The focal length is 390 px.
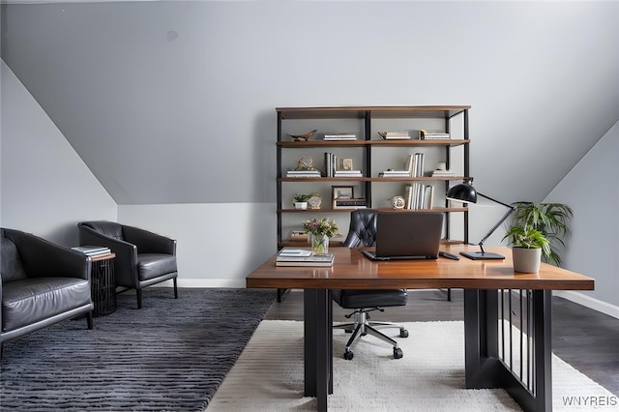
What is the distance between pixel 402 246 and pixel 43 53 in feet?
12.4

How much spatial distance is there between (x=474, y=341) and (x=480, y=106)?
2.68m

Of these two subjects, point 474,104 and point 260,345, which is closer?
point 260,345

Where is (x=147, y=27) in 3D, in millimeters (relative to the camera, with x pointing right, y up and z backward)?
(-1427, 1572, -3471)

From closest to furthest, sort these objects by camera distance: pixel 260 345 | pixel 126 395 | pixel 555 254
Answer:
pixel 126 395 → pixel 260 345 → pixel 555 254

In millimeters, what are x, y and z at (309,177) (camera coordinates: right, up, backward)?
(-5, 304, -4195)

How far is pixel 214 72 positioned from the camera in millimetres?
3775

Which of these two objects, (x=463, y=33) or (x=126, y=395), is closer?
(x=126, y=395)

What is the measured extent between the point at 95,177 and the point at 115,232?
78 centimetres

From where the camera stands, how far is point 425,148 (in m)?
4.51

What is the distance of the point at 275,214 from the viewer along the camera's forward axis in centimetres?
471

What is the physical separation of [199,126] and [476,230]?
3.39m

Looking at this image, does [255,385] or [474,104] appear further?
[474,104]

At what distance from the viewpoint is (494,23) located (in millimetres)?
3408

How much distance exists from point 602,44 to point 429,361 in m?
3.14

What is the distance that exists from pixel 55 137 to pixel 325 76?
292 cm

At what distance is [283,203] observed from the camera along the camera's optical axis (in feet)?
15.2

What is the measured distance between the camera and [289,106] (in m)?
4.16

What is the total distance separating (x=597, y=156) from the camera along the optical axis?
154 inches

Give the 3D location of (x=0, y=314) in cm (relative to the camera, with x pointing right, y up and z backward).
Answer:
(-188, -66, -240)

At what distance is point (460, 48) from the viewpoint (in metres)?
3.60

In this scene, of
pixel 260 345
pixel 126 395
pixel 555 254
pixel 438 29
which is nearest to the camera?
pixel 126 395

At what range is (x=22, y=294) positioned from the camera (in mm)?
2553
